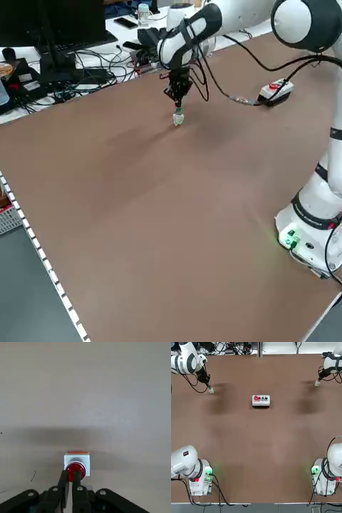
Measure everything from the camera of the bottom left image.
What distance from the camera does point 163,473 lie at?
0.244 metres

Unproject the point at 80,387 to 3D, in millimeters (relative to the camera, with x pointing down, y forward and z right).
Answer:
(-71, 245, -8)

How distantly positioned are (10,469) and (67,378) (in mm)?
196

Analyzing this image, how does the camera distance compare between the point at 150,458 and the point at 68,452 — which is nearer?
the point at 68,452

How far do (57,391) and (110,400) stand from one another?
0.318 ft

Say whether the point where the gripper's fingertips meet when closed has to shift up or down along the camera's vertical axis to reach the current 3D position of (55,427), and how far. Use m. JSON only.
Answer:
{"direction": "up", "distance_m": 0.056}

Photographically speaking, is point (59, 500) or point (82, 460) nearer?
point (59, 500)

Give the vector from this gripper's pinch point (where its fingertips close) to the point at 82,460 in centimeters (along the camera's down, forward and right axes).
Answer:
(-0.9, 3.5, 1.0)

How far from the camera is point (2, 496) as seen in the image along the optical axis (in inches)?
9.65

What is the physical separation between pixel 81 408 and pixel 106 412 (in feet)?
0.146

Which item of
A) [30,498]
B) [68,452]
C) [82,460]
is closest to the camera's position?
[30,498]

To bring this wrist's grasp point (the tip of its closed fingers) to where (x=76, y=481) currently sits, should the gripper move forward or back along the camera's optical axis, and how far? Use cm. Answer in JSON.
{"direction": "back", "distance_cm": 3.2}

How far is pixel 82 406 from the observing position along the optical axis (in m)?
0.245

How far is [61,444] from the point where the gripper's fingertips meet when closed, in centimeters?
9.8

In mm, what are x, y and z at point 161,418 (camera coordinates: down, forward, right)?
(-16, 245, 133)

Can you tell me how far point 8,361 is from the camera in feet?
0.806

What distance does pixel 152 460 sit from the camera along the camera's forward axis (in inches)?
9.63

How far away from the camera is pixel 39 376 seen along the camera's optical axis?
245 millimetres

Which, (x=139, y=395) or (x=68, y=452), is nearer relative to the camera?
(x=68, y=452)

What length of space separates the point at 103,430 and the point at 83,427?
0.116 feet

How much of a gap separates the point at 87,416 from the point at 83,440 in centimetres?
4.5

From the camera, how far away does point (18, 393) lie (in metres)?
0.246

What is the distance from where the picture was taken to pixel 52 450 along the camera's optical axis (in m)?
0.245

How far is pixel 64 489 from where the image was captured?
11.9 centimetres

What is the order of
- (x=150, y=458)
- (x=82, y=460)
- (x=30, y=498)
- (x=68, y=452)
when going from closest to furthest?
(x=30, y=498)
(x=82, y=460)
(x=68, y=452)
(x=150, y=458)

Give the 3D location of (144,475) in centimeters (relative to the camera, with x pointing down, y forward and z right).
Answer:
(8.3, 24.4, 10.4)

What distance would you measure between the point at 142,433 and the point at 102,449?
2.96 inches
